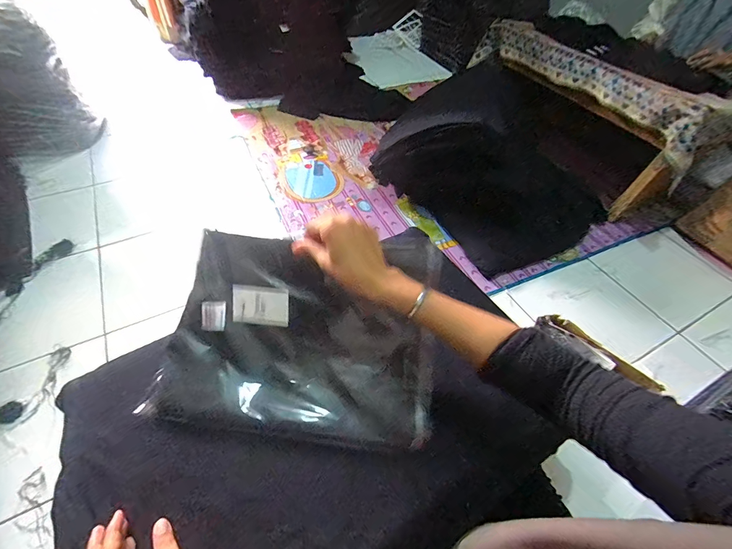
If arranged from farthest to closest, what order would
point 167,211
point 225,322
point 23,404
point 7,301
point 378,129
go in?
point 378,129 → point 167,211 → point 7,301 → point 23,404 → point 225,322

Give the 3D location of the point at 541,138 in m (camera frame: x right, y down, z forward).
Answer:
(0.645, -0.500, 1.272)

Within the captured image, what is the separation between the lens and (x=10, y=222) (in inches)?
35.71

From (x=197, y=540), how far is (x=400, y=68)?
7.171 feet

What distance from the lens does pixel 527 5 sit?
100.7 centimetres

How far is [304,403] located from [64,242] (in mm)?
905

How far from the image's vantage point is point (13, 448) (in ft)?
2.07

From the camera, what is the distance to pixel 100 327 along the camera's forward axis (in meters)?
0.80

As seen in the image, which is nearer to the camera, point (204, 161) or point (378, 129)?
point (204, 161)

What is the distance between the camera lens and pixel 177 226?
1.02 meters

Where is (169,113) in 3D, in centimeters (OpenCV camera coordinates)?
(-83.4, -68.4, 147.3)

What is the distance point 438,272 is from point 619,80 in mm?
838

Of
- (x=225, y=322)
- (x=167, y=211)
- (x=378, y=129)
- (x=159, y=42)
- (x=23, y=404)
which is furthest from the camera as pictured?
(x=159, y=42)

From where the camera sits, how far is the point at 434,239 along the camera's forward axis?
1.04 m

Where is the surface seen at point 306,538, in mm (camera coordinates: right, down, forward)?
(-68, 302, 396)

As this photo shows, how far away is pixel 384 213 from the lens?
3.529 ft

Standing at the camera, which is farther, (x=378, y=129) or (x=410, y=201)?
(x=378, y=129)

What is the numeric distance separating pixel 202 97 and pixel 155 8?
730mm

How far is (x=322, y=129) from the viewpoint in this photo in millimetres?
1360

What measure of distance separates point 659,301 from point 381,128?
1.09 m

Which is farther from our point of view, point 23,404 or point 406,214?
point 406,214

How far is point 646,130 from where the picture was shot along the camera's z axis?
2.813 ft

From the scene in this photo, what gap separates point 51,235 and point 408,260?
1.09 m
